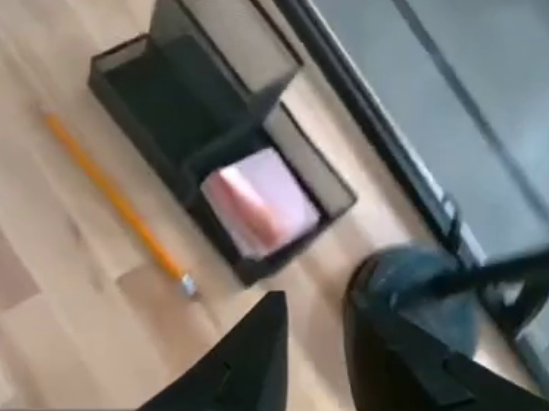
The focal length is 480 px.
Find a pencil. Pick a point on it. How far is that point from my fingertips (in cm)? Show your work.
Where the fingertips would meet: at (324, 307), depth ~ 10.9 cm
Pencil: at (89, 167), depth ~ 35.5 cm
Forward = object depth - fingertip depth = 35.5 - 10.9 = 24.6 cm
Right of the fingertips ~ -15.1 cm
Down from the fingertips ~ -6.2 cm
Distance = sqrt(forward**2 + right**2 + down**2) = sqrt(24.6**2 + (-15.1)**2 + (-6.2)**2) = 29.5 cm
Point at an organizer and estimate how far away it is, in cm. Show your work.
Pixel: (187, 84)
Edges: (152, 17), (320, 232)
Size in pixels = sqrt((320 - 152)**2 + (232 - 17)**2) = 273 px
True size ~ 21.4 cm
Depth = focal length * true size / size in pixels = 480 * 21.4 / 273 = 37.6 cm
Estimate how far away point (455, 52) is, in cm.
198.4
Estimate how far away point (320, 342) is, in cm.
39.7
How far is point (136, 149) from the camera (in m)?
0.38
